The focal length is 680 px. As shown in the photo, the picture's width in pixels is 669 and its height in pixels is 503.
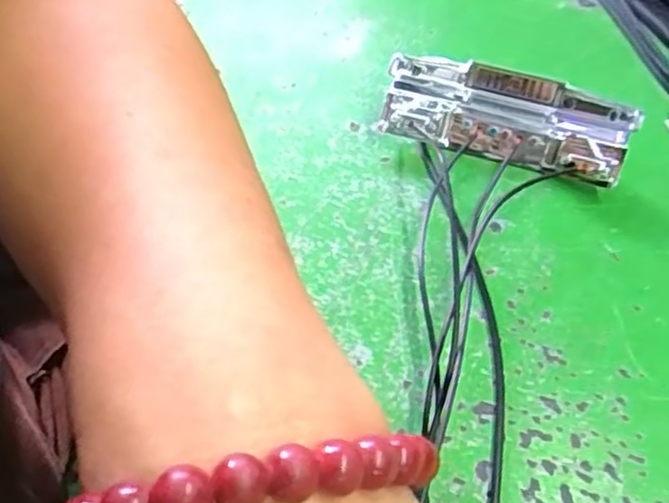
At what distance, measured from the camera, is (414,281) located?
247mm

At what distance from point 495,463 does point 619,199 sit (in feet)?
0.403

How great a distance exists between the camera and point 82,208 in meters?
0.136

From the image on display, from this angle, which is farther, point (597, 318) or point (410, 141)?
point (410, 141)

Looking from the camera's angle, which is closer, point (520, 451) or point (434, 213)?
point (520, 451)

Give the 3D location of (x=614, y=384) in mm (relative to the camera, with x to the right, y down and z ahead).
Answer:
(91, 43, 221)

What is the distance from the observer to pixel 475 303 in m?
0.238

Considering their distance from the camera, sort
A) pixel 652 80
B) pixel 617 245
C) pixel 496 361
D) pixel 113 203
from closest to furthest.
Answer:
1. pixel 113 203
2. pixel 496 361
3. pixel 617 245
4. pixel 652 80

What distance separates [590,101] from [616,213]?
47mm

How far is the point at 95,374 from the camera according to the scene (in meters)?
0.107

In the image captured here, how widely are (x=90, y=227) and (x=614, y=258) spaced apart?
192mm

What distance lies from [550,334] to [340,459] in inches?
5.99

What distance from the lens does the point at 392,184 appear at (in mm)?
275

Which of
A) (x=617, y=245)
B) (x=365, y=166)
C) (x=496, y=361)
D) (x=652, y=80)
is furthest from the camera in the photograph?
(x=652, y=80)

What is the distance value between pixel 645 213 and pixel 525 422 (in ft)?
0.348

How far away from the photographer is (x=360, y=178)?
0.913 feet

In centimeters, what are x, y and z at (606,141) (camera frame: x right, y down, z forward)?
(10.7, -4.3, 26.8)

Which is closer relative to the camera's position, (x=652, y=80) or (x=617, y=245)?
(x=617, y=245)

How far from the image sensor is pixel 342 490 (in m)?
0.099

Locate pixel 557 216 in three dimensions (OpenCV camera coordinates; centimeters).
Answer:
(8.6, -1.3, 26.2)

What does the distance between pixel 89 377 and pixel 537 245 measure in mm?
187

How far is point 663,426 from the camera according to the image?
8.35 inches

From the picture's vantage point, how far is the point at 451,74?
0.290 m
